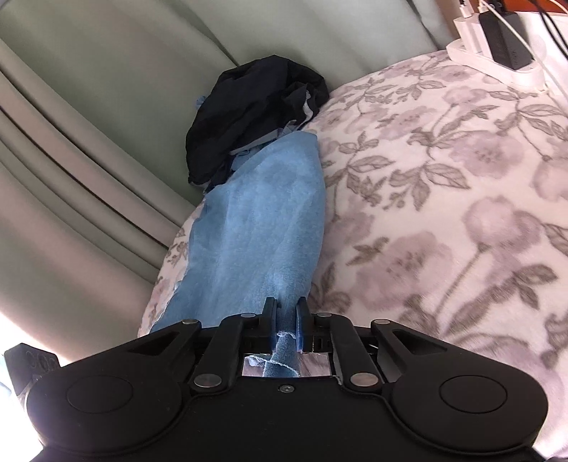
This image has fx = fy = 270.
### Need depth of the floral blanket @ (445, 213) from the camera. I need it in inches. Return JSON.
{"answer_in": 7.0}

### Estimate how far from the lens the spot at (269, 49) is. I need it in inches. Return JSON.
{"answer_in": 17.7}

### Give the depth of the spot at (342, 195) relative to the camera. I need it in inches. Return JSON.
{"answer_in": 10.8}

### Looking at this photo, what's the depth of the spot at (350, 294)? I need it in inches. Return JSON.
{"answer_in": 7.7}

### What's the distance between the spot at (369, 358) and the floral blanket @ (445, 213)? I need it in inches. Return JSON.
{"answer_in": 6.3}

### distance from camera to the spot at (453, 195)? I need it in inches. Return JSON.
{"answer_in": 7.1}

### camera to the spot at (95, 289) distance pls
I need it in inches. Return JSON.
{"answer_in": 15.9}

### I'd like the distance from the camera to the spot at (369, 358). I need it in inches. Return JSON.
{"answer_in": 2.5}

